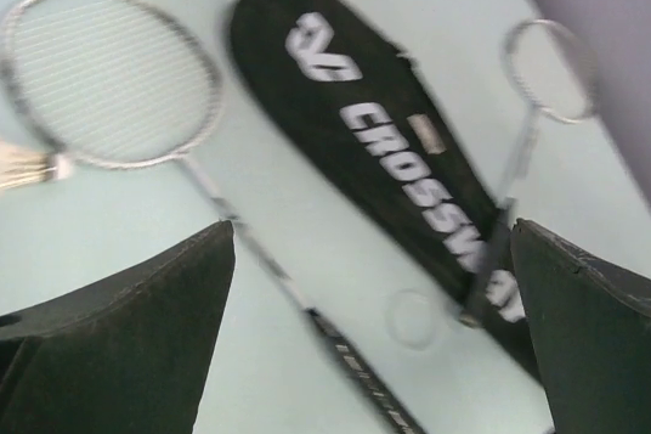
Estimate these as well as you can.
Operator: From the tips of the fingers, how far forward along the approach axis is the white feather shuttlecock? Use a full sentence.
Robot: In the gripper's forward direction, the gap from the tips to the white feather shuttlecock measures 7.5 inches.
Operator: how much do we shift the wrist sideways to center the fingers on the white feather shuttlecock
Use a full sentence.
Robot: The arm's lateral step to align the jaws with the white feather shuttlecock is 12.6 inches to the left.
